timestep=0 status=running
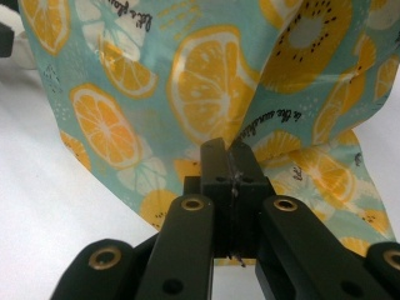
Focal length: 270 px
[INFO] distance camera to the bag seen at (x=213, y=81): 0.113 metres
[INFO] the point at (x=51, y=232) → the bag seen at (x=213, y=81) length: 0.147 metres
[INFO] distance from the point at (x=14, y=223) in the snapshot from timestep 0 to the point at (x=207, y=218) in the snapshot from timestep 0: 0.172 metres
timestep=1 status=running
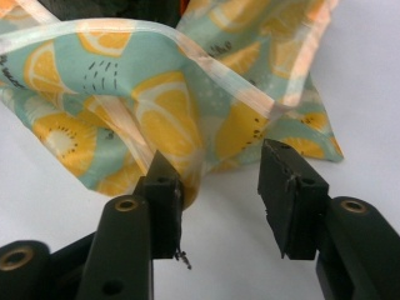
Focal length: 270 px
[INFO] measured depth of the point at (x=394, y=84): 0.219 metres
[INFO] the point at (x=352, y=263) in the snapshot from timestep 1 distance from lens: 0.056 metres
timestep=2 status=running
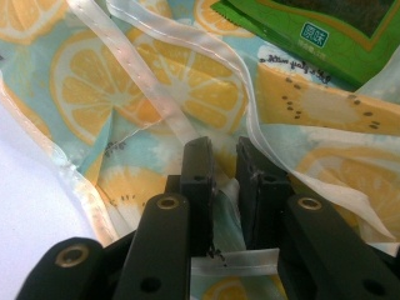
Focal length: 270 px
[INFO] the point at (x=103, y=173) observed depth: 0.117 metres
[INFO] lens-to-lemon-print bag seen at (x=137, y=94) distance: 0.113 metres
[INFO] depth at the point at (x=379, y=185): 0.091 metres
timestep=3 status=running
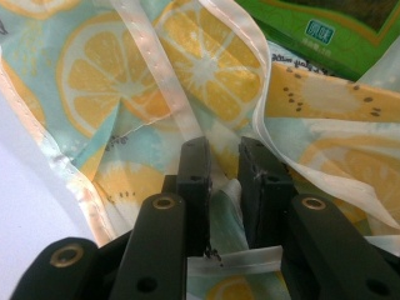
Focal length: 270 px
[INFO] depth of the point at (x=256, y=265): 0.082 metres
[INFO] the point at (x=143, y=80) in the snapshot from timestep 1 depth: 0.112 metres
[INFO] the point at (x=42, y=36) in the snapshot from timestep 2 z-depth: 0.112 metres
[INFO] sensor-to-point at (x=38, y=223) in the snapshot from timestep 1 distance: 0.180 metres
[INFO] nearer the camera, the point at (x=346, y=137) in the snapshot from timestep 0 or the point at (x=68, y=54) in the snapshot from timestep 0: the point at (x=68, y=54) in the snapshot from timestep 0
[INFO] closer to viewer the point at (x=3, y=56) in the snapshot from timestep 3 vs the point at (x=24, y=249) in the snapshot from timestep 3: the point at (x=24, y=249) in the snapshot from timestep 3
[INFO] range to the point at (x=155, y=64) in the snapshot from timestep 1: 0.108 metres
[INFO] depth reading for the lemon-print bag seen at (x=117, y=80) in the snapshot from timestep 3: 0.122 metres
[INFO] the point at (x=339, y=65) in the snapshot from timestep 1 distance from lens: 0.231 metres
